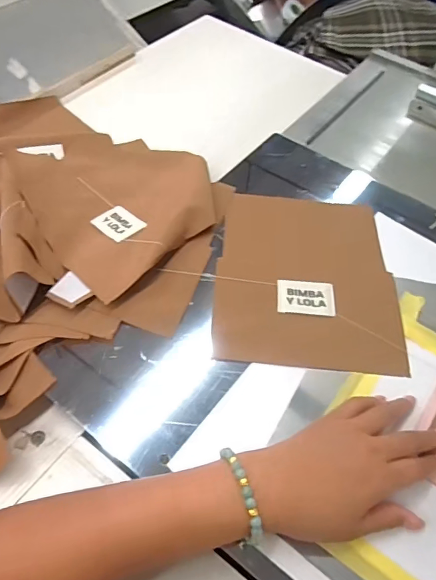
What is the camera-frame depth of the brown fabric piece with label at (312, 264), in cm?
47.9
